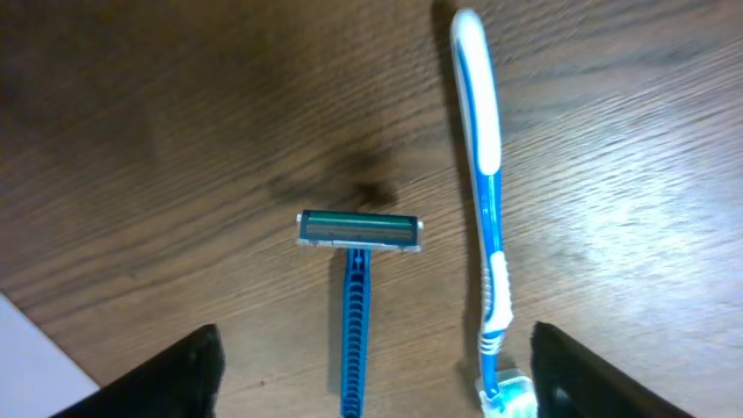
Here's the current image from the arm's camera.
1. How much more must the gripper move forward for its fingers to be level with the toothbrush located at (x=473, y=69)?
0.042 m along the approach axis.
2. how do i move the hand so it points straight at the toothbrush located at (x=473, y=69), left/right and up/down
Just 0.030 m right and 0.063 m up.
